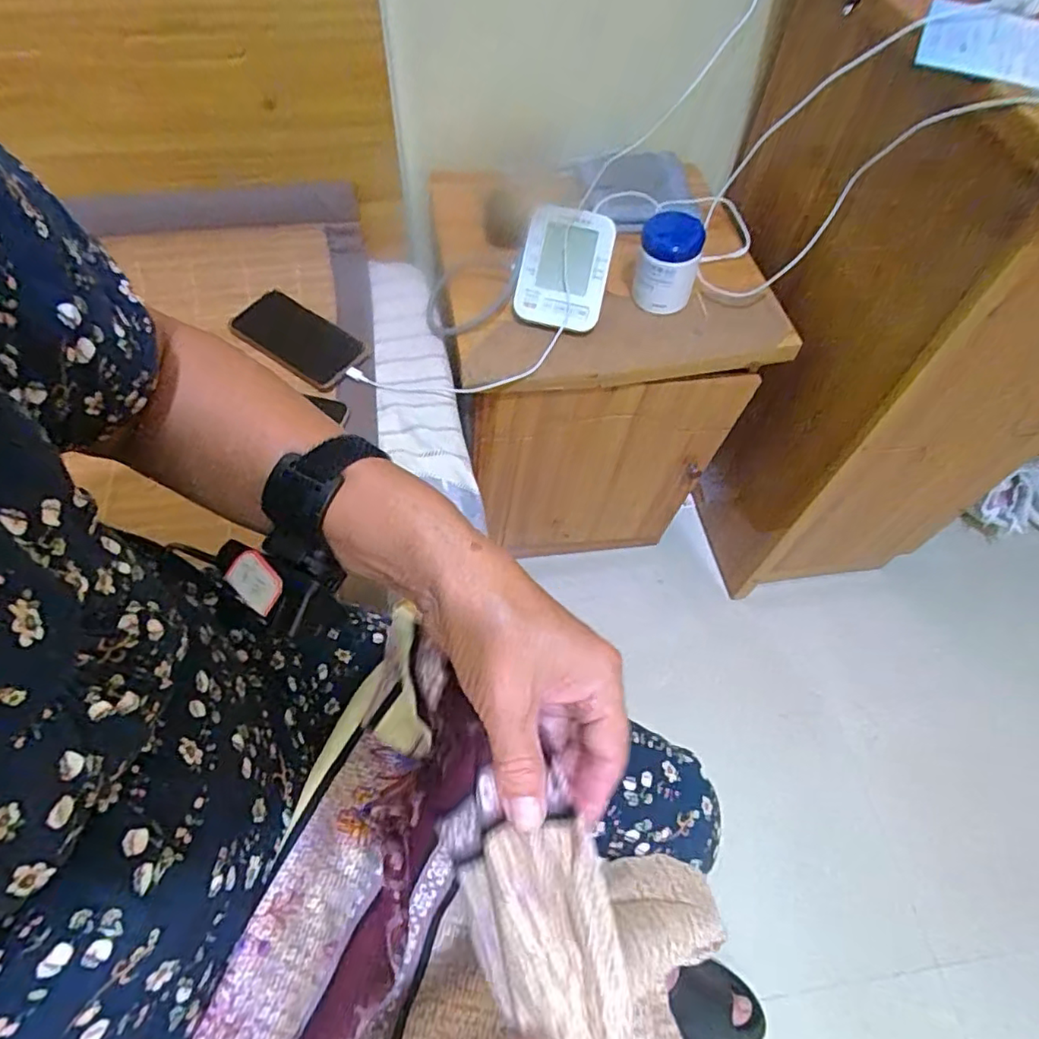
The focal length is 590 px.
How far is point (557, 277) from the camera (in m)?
0.661
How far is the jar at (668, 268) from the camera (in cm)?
71.6
